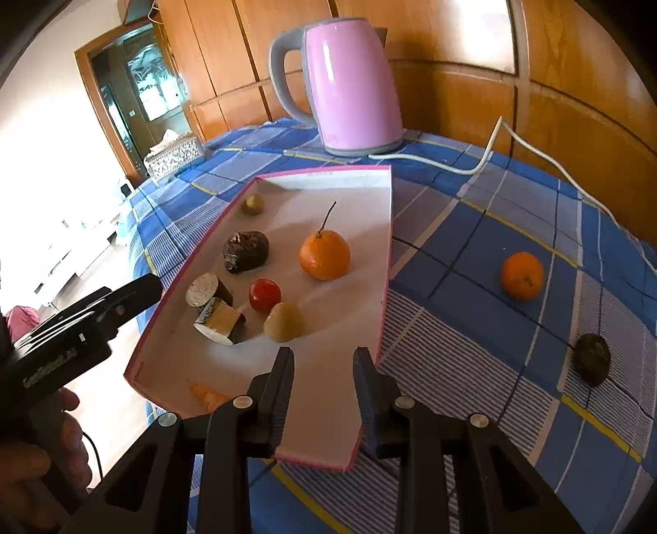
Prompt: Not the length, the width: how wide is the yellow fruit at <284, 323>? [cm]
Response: Something like 2.9 cm.

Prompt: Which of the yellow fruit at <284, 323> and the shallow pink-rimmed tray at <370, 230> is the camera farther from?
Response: I'd go with the shallow pink-rimmed tray.

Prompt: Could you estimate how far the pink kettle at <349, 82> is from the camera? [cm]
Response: 27.8 cm, roughly.

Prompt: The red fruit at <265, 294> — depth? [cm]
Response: Around 18.6 cm.

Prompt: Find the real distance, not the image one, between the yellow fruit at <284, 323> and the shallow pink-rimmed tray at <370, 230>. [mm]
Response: Close to 130 mm.

